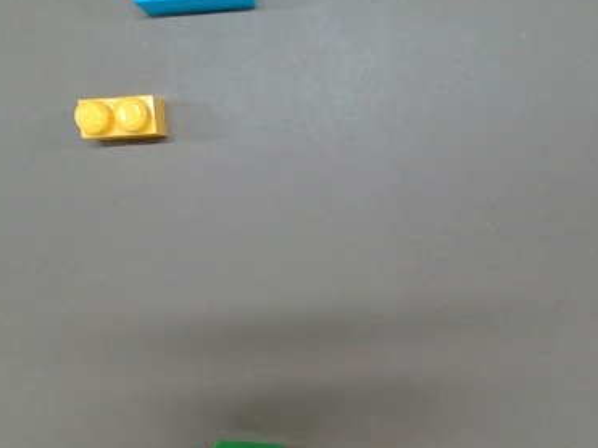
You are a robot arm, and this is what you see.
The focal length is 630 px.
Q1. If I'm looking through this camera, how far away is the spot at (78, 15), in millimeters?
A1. That's 551 millimetres.

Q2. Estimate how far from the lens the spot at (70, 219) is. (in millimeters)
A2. Estimated at 563 millimetres.

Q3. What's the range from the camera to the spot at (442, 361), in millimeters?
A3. The depth is 564 millimetres.

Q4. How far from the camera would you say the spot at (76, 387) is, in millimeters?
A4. The depth is 574 millimetres.

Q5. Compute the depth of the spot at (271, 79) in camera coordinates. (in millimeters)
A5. Maybe 551 millimetres.

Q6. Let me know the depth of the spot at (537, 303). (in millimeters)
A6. The spot at (537, 303) sits about 558 millimetres away.

